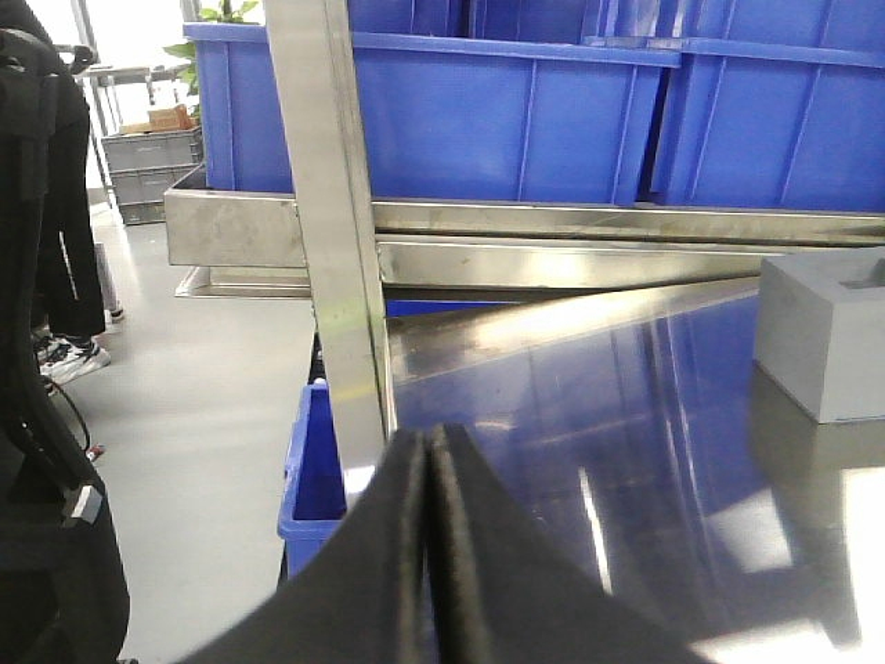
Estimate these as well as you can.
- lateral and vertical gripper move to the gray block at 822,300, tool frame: 23.6cm to the right / 7.6cm down
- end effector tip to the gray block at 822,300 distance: 36.9cm
